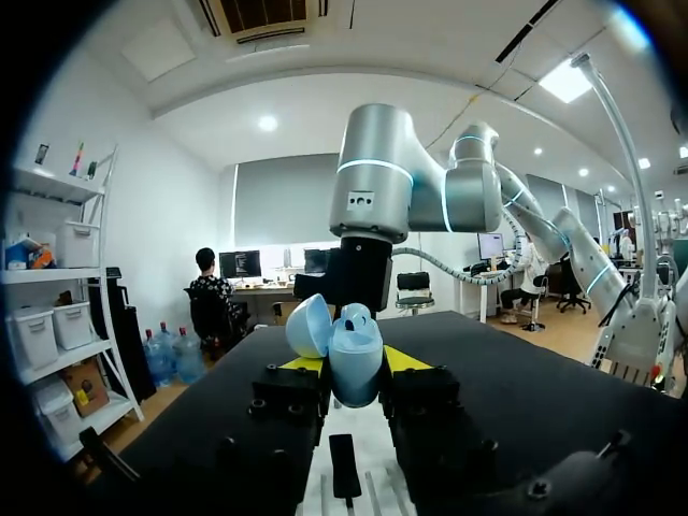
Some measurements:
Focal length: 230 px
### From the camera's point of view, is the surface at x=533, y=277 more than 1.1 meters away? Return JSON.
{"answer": true}

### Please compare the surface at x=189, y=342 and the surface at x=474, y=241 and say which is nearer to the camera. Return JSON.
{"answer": "surface at x=189, y=342"}

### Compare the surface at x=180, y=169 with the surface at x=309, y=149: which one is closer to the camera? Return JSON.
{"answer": "surface at x=180, y=169"}

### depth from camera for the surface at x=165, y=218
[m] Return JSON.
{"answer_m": 1.7}

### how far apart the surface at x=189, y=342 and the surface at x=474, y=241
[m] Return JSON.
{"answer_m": 3.5}

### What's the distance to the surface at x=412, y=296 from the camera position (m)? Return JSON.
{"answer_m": 2.2}

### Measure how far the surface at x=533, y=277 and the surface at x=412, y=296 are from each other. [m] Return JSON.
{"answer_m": 1.5}

